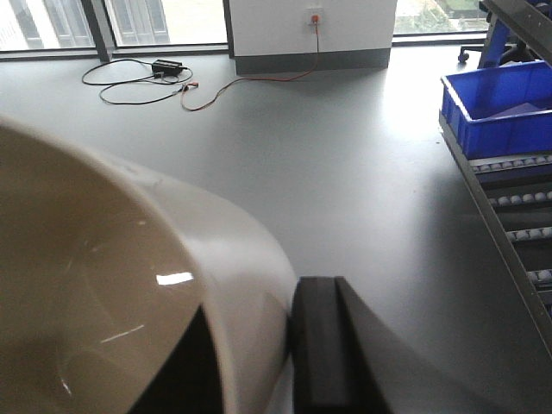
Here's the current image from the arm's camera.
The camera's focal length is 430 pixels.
please estimate depth for point (x=125, y=14)
A rough figure will do.
2.6m
Which of these is closer to the viewer: point (x=347, y=295) or point (x=242, y=138)?
point (x=347, y=295)
Which is the far one, point (x=426, y=335) or point (x=419, y=20)?
point (x=419, y=20)
what depth is point (x=407, y=270) at
A rough figure will do.
1.4m
